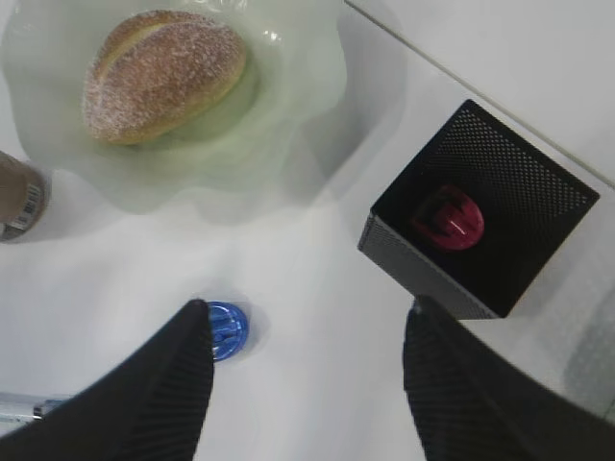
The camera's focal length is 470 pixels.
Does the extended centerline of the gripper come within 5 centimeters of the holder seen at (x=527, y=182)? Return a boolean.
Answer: False
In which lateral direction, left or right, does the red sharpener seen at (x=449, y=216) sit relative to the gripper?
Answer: right
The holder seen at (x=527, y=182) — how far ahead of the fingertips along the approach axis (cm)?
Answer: 11
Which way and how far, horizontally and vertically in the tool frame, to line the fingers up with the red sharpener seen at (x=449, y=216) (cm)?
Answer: right by 9 / down by 5
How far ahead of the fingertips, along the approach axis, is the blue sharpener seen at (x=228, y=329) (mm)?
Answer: 136
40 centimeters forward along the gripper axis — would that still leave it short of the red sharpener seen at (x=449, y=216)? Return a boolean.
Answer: False
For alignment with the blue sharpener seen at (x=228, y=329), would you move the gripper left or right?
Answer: left
